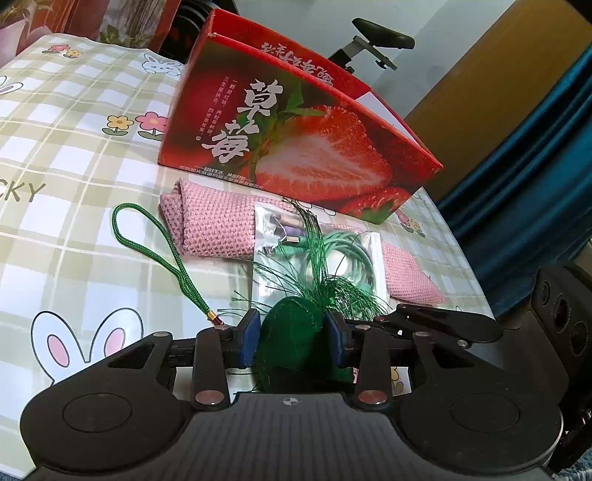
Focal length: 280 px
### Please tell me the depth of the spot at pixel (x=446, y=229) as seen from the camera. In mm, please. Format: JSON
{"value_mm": 578}

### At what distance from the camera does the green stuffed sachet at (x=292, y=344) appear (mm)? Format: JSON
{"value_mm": 144}

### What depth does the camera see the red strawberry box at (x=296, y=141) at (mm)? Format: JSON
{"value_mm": 237}

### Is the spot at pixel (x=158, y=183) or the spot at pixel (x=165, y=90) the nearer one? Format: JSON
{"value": "spot at pixel (x=158, y=183)"}

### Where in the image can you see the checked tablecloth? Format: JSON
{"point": [74, 155]}

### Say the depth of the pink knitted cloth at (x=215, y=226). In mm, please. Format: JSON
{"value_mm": 188}

